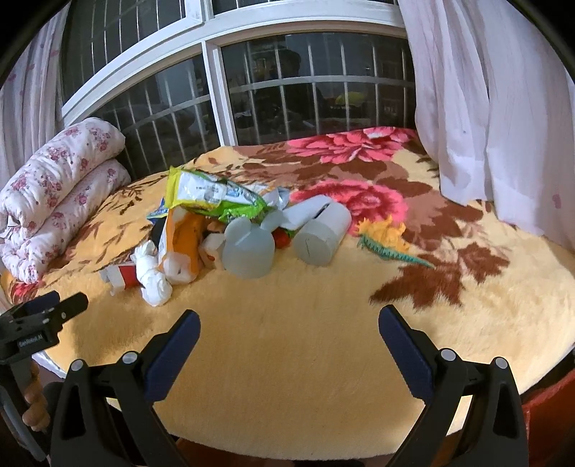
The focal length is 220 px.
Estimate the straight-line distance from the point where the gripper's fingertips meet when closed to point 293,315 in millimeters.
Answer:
63

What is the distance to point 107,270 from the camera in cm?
19.6

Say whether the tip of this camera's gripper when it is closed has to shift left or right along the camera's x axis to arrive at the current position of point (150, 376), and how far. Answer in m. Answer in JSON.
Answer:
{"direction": "left", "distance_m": 0.050}

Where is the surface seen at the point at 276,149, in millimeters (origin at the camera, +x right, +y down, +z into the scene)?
(-38, -294, 606)

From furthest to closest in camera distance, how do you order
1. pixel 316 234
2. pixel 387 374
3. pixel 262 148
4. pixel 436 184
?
pixel 262 148, pixel 436 184, pixel 316 234, pixel 387 374

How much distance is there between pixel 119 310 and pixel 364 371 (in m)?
0.270

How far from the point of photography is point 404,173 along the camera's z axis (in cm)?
42.3

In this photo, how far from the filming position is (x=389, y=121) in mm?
640

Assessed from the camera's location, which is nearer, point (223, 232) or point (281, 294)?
point (281, 294)

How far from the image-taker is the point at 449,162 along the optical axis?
0.320 meters

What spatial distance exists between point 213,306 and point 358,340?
0.462ft

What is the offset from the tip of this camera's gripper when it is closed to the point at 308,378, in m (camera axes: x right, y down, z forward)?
(0.012, 0.055, 0.008)

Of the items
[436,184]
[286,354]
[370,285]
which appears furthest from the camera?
[436,184]

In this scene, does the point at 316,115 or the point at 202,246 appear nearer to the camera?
the point at 202,246

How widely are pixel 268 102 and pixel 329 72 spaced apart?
0.771 feet

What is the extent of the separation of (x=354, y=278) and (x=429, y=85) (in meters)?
0.455

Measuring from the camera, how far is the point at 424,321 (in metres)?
0.153

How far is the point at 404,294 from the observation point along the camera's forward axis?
184mm

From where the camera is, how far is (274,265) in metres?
0.266

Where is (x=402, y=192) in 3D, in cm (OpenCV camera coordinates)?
(20.9, -10.5, 36.3)

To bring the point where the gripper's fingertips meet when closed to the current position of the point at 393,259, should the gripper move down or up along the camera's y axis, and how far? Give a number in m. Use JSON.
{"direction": "up", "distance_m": 0.025}

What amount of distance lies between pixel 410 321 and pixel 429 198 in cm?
28.7

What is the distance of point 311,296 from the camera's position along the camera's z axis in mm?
207

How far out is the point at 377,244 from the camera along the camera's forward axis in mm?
247

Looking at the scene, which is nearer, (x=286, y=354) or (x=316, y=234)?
(x=286, y=354)

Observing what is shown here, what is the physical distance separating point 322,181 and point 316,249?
0.220 metres

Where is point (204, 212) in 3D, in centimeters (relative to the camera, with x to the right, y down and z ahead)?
(-9.1, -3.9, 22.4)
